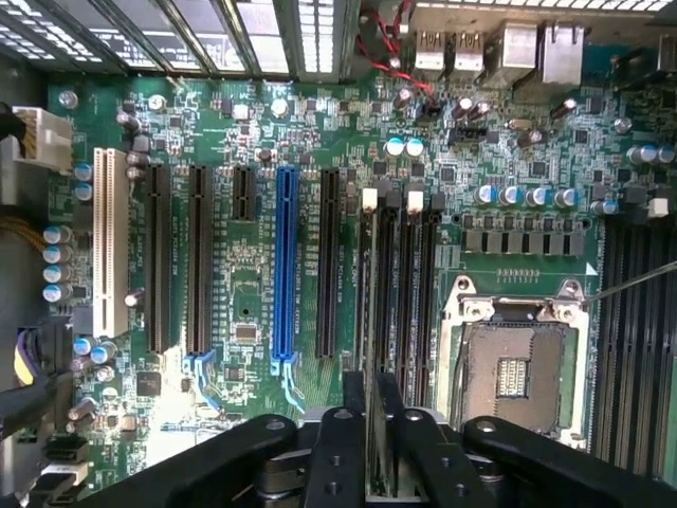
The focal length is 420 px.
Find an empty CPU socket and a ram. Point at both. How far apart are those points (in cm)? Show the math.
Empty CPU socket: at (512, 365), depth ≈ 20.9 cm
Ram: at (370, 321), depth ≈ 20.2 cm
Gap in the image plane ≈ 7.6 cm
Depth gap = 20.9 - 20.2 = 0.7 cm
Distance = sqrt(gap in the image plane^2 + depth gap^2) = sqrt(7.6^2 + 0.7^2) = 7.6 cm
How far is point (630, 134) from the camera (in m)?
0.207
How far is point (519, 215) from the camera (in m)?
0.207
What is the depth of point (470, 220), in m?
0.206
